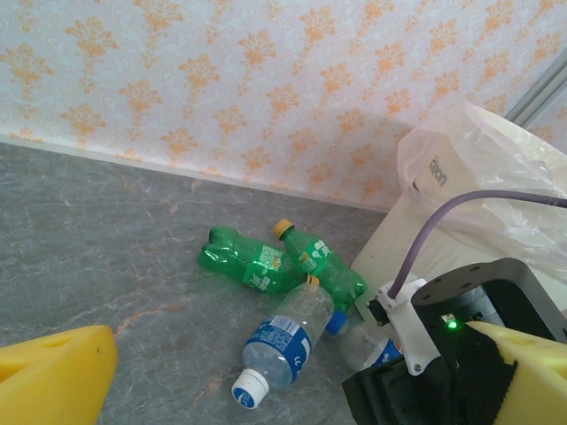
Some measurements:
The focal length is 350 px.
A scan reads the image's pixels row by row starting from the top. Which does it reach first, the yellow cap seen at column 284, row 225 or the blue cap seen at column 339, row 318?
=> the yellow cap
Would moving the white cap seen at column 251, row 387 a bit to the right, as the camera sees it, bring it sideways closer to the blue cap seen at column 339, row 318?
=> yes
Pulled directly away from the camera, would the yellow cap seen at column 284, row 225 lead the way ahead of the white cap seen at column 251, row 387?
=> yes
